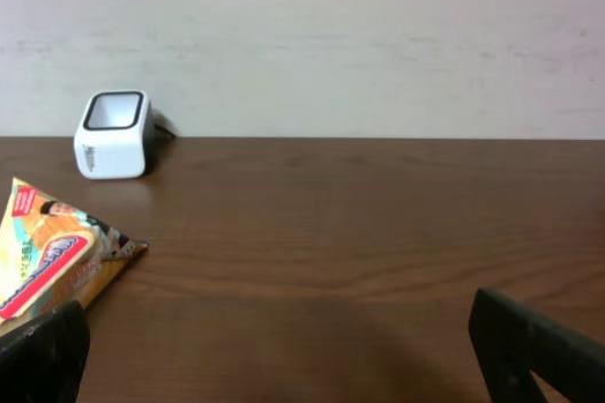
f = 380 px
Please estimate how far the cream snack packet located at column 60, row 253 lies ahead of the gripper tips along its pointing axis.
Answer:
Around 6.6in forward.
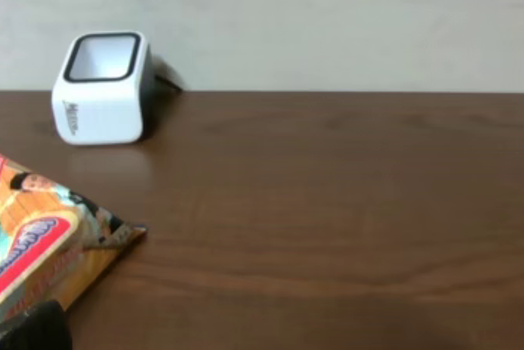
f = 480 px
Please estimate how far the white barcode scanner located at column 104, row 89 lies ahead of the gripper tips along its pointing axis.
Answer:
Around 15.0in forward.
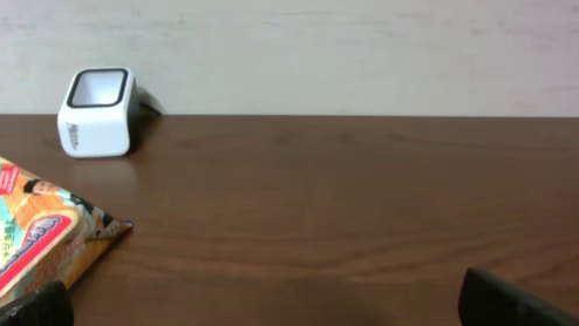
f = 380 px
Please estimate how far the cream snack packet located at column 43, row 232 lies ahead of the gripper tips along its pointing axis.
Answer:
Around 6.6in forward.
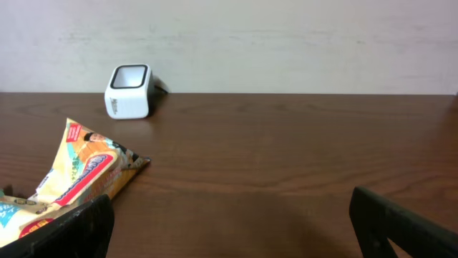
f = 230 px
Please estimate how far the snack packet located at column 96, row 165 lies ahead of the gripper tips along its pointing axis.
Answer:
Around 6.7in forward.
